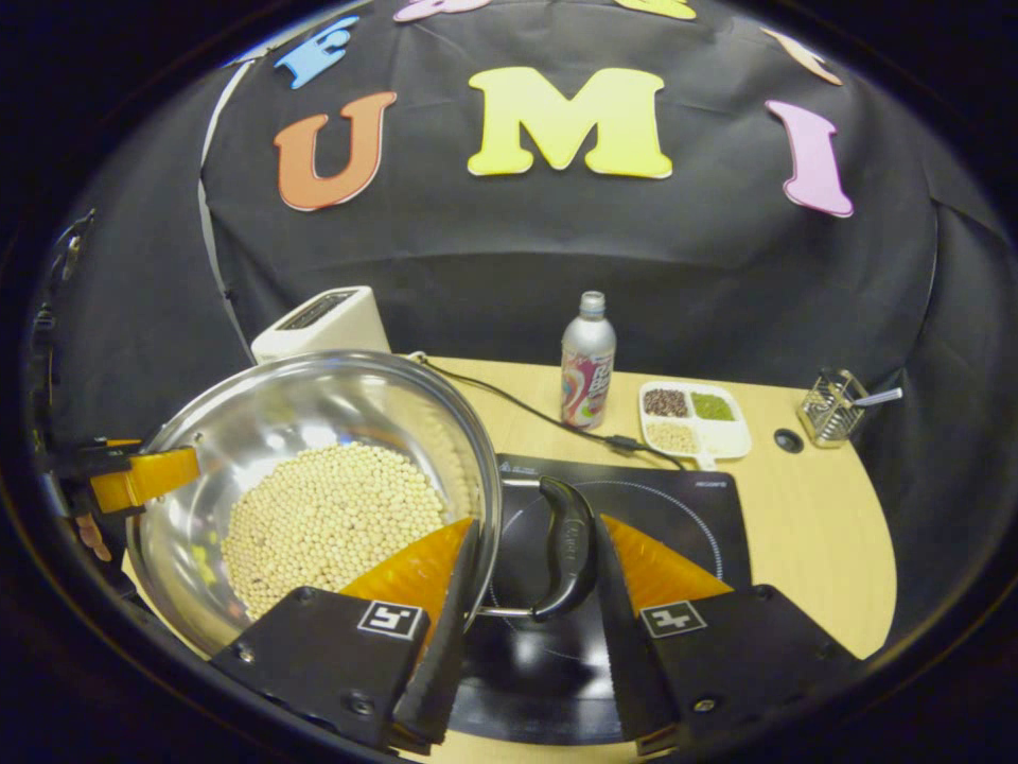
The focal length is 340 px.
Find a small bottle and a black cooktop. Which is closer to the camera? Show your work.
Small bottle: pixel (591, 337), depth ≈ 38.9 cm
Black cooktop: pixel (637, 495), depth ≈ 31.8 cm
Comparison: 31.8 < 38.9
Closer: black cooktop
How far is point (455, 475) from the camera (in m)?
0.202
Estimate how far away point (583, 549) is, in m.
0.116
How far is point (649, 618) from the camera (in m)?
0.062
